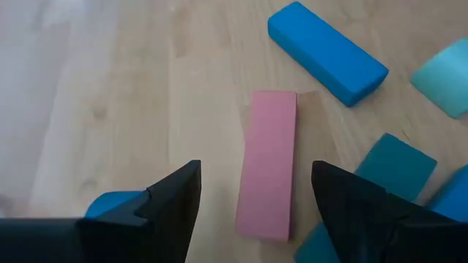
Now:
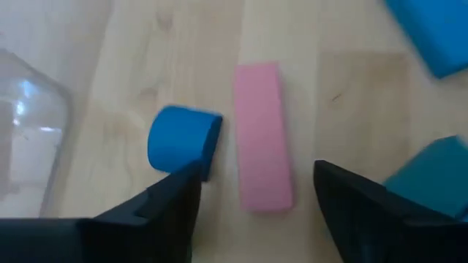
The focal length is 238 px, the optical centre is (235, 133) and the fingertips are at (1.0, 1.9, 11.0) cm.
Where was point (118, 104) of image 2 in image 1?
[59, 201]
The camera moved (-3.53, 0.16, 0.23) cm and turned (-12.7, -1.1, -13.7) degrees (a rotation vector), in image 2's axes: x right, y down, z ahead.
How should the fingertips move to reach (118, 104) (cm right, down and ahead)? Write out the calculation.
In image 1: (59, 201)
Lens distortion: small
Corrected for the turn = (59, 201) rotated by (12.7, 1.1, 13.7) degrees = (65, 105)
Disparity in x = 65 − 118 = -53 px
Pixels from centre = 65 − 235 = -170 px
Depth = (focal length × move right − pixels from centre × move ahead) / disparity = (238 × (-3.53) − (-170) × 0.23) / (-53) = (-840.14 − (-39.1)) / (-53) = -801.04 / (-53) = 15.1 cm
Right of the camera = (x − centre x) × depth / focal length = (118 − 235) × 15.1 / 238 = -7.4 cm
Down from the camera = (y − centre y) × depth / focal length = (104 − 133) × 15.1 / 238 = -1.8 cm
From the fingertips = (right, down, depth) − fingertips = (-7.4, -1.8, 15.1) − (1.0, 1.9, 11.0) = (-8.4, -3.7, 4.1) cm
Between the fingers? no
